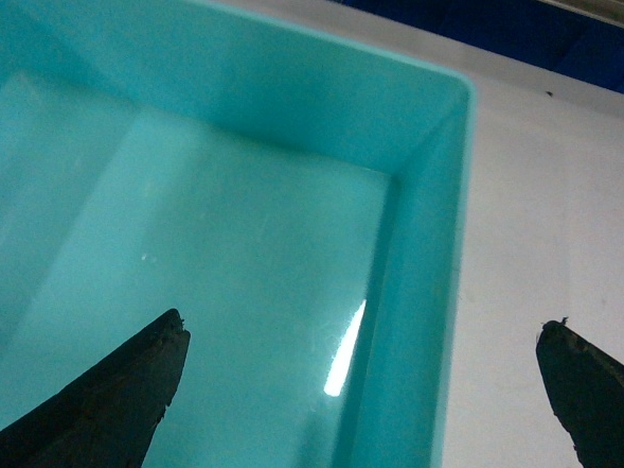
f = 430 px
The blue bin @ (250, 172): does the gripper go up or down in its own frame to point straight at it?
down

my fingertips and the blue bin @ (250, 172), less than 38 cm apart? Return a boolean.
true

